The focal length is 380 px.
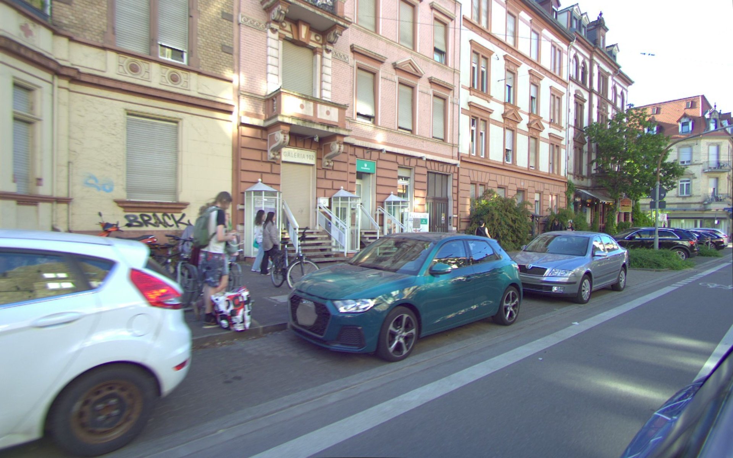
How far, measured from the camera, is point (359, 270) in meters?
4.84

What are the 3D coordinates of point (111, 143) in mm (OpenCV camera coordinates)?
(-6478, -2024, 9817)

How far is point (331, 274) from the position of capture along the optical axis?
484 cm

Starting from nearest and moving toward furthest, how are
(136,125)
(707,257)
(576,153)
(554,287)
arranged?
(554,287)
(136,125)
(707,257)
(576,153)

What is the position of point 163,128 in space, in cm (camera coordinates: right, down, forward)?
(-564, -265, 1080)

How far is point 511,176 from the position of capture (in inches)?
920

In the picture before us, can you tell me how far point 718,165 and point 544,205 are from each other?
3466 centimetres

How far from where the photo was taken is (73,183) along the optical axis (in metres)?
9.30

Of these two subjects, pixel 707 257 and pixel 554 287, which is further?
pixel 707 257

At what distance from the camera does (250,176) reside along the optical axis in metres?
12.2

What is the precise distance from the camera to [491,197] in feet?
71.4

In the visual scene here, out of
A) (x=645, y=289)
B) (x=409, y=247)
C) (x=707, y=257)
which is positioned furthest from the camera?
(x=707, y=257)

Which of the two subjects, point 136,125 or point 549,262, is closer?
point 549,262

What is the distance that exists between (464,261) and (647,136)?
30316 millimetres

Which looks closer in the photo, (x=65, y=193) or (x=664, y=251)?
(x=65, y=193)

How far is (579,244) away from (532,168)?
1592 centimetres

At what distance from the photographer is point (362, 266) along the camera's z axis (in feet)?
16.7

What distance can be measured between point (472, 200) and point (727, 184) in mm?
44691

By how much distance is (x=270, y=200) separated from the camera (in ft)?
39.9

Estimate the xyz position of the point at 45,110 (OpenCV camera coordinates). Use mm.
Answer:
(-7173, -2492, 8596)

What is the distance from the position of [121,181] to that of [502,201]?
17383 millimetres

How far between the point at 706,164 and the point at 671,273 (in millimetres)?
45797

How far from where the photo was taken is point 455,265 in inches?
209
